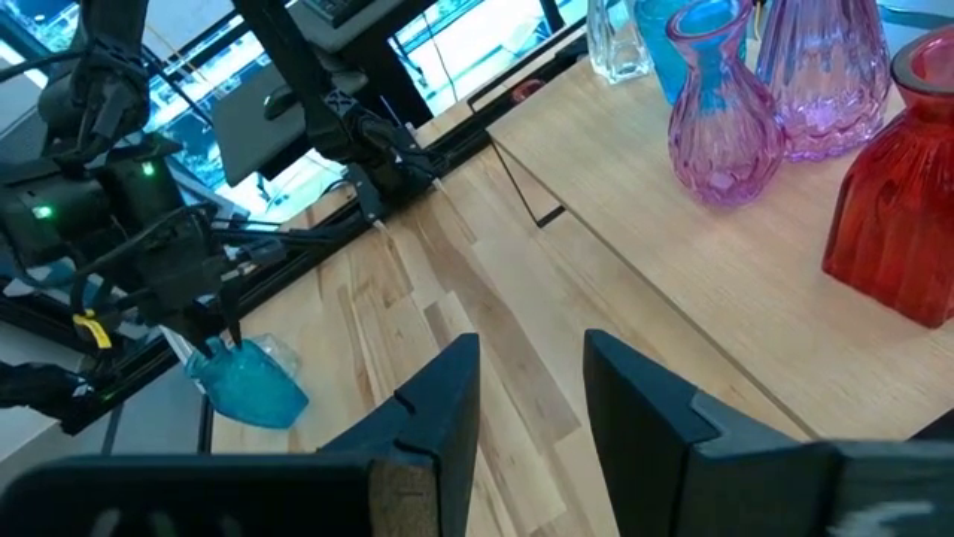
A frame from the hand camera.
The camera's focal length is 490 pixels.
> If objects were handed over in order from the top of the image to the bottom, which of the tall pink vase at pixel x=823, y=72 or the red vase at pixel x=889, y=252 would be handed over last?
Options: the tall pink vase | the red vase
the red vase
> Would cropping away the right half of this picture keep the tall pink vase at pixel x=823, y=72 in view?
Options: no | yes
no
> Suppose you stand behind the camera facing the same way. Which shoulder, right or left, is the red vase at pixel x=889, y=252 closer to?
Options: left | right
right
